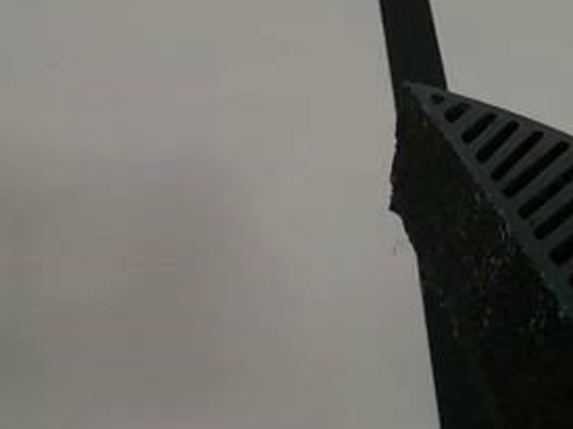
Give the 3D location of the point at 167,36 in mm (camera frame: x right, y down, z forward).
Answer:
(-56, -84, 380)

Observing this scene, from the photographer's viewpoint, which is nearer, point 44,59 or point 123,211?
point 123,211

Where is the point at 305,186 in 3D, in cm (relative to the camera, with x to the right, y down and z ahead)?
(0.7, -1.2, 34.2)

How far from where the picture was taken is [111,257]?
315 mm

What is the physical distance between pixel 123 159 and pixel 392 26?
0.490ft

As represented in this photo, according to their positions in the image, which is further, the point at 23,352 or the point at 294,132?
the point at 294,132

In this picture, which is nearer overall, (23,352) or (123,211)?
(23,352)

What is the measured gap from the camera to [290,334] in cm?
30.6

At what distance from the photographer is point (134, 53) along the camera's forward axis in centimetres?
37.2

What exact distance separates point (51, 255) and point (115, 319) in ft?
0.123

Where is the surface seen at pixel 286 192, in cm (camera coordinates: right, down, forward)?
(-0.1, -0.9, 33.9)

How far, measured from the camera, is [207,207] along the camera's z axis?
0.331m

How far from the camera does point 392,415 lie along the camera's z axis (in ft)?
0.965

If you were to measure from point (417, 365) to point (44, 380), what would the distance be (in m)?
0.131

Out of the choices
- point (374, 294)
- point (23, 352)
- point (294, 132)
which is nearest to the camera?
point (23, 352)

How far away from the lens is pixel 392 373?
30.3 cm

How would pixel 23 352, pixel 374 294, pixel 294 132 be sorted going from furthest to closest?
pixel 294 132 → pixel 374 294 → pixel 23 352

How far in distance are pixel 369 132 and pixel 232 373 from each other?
12.6cm

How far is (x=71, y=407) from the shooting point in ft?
0.925

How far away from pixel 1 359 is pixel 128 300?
0.050 metres

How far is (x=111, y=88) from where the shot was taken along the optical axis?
0.359 m

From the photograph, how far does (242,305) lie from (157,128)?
90mm

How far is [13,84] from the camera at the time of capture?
35.4cm
